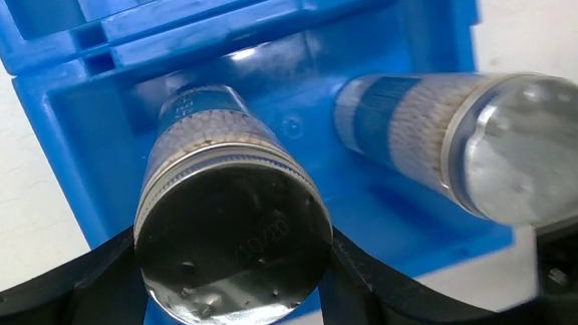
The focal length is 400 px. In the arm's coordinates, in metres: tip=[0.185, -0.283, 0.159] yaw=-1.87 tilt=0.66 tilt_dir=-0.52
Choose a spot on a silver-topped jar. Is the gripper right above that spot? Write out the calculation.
Silver-topped jar: at (233, 231)
Where the gripper would land: (235, 231)
Error right in the image ≈ -0.006 m
Error up in the image ≈ 0.015 m
Image right, in the arm's axes = (cos(yaw), sin(yaw)) = (cos(-1.87), sin(-1.87)) = (-0.295, -0.956)
Image up, in the arm's axes = (-sin(yaw), cos(yaw)) = (0.956, -0.295)
Move = error right * image right + error up * image up = -0.006 * (-0.295, -0.956) + 0.015 * (0.956, -0.295) = (0.016, 0.001) m
New position = tip + move = (0.185, -0.283) + (0.016, 0.001) = (0.201, -0.282) m
Length of the move = sqrt(0.016^2 + 0.001^2) = 0.016 m
Lined up (within 0.02 m)? 0.016 < 0.02, so yes
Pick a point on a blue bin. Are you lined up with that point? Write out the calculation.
Blue bin: at (420, 3)
Where the gripper would land: (235, 231)
Error right in the image ≈ 0.133 m
Error up in the image ≈ 0.106 m
Image right, in the arm's axes = (cos(yaw), sin(yaw)) = (cos(-1.87), sin(-1.87)) = (-0.295, -0.956)
Image up, in the arm's axes = (-sin(yaw), cos(yaw)) = (0.956, -0.295)
Move = error right * image right + error up * image up = 0.133 * (-0.295, -0.956) + 0.106 * (0.956, -0.295) = (0.062, -0.158) m
New position = tip + move = (0.185, -0.283) + (0.062, -0.158) = (0.247, -0.441) m
Length of the move = sqrt(0.062^2 + (-0.158)^2) = 0.170 m
Lined up (within 0.02 m)? 0.170 >= 0.02, so no
